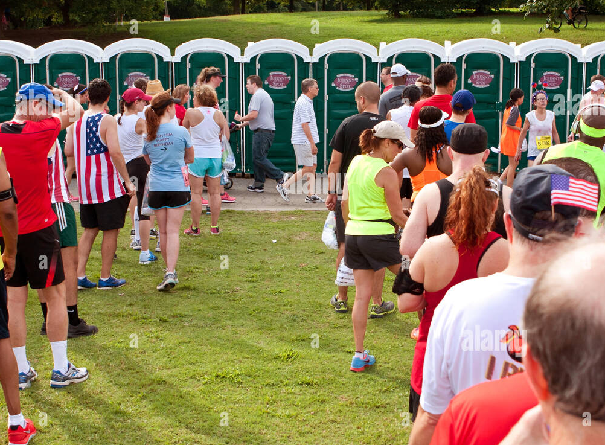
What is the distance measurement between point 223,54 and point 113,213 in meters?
7.42

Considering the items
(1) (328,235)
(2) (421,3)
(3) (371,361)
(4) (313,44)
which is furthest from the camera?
(2) (421,3)

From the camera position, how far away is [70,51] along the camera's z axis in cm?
1345

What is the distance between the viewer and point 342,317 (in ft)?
21.2

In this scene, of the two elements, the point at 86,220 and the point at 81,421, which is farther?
the point at 86,220

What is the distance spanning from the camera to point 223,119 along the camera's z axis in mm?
9417

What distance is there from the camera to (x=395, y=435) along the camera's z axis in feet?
14.1

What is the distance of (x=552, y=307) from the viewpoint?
1173mm

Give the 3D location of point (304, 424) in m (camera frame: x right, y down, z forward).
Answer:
(0.01, 1.27, 4.46)

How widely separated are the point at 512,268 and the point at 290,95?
11898mm

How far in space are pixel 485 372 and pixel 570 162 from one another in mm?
1004

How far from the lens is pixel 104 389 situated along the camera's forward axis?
5009 mm

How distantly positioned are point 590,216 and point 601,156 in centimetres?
217

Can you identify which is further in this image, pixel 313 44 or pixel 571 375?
pixel 313 44

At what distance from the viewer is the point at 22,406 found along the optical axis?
4769 mm

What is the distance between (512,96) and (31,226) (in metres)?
8.50

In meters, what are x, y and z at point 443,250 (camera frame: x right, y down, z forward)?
(0.60, 0.12, 3.01)

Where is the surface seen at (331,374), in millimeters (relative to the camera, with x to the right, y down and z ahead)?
(217, 1124, 5228)

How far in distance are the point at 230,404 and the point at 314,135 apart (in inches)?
285

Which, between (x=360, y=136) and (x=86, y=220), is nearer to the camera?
(x=360, y=136)

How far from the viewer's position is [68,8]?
86.4 ft

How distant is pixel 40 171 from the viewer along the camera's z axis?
4.88 m

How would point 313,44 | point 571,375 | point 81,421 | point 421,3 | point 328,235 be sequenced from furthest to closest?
point 421,3, point 313,44, point 328,235, point 81,421, point 571,375
